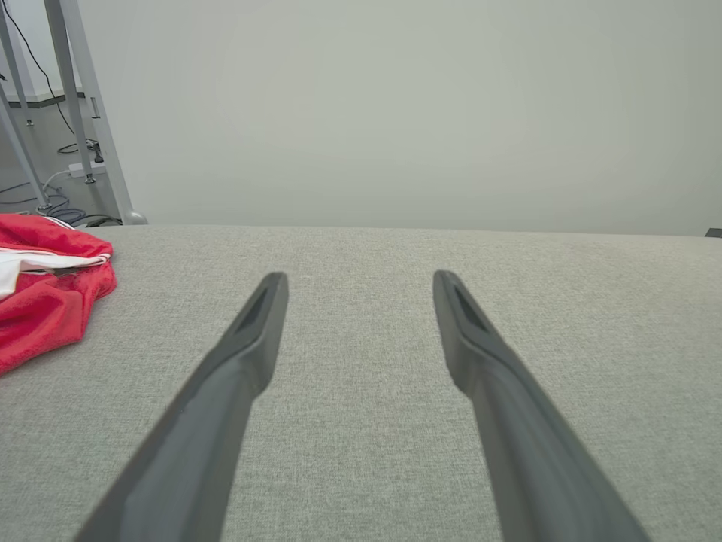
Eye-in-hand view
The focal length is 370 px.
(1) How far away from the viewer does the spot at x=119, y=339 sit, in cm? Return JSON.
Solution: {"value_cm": 27.2}
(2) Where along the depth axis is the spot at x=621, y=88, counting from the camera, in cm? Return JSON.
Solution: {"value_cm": 57.2}
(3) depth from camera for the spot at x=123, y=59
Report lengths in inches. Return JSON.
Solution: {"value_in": 21.2}
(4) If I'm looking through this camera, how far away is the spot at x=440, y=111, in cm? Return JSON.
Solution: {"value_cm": 59.3}
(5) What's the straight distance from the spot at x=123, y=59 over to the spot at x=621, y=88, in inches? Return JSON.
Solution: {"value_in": 31.0}
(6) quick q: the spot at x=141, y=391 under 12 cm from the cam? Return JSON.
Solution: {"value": false}
